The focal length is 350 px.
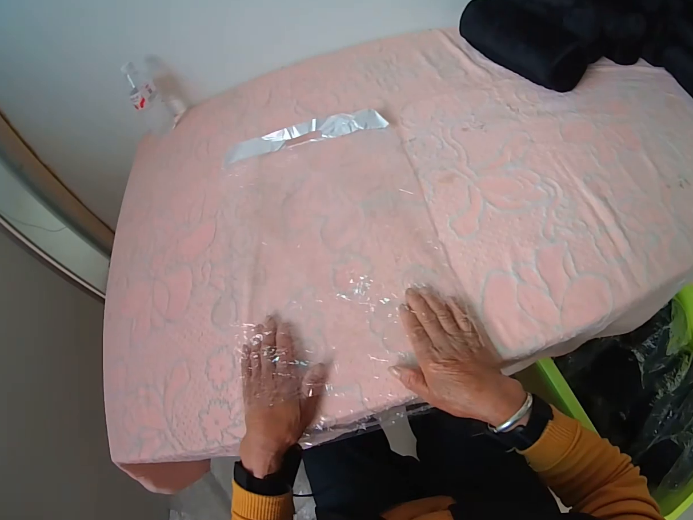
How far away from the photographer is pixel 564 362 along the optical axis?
1.919 ft

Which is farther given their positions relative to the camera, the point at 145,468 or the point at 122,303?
the point at 122,303

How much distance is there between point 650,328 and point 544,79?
23.20 inches

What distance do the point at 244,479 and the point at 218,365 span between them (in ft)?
0.526

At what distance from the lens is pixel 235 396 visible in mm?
409

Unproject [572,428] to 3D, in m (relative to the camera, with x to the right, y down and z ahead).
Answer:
(0.229, 0.177, 0.278)

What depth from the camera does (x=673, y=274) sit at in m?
0.335

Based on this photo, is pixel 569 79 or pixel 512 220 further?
pixel 569 79

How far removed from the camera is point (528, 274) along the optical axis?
1.295 feet

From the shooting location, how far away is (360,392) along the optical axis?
380 millimetres

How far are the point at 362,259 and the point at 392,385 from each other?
0.167 meters

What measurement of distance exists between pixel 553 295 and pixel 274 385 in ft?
1.147

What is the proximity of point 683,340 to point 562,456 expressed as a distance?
2.096ft

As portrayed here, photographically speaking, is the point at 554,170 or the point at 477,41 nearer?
the point at 554,170

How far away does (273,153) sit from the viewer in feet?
1.789

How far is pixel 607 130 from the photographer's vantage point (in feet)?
1.557

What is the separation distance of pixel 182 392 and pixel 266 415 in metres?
0.162

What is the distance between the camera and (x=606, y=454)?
0.248 metres

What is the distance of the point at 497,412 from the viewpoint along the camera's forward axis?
0.303 m

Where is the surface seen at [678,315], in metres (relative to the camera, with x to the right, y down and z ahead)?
(0.780, 0.126, 0.544)

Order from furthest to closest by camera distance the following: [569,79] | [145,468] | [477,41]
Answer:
1. [477,41]
2. [569,79]
3. [145,468]

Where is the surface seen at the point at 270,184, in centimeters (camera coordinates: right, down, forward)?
(-12.2, -11.8, 53.7)

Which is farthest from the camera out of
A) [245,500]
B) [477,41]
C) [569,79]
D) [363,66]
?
[363,66]
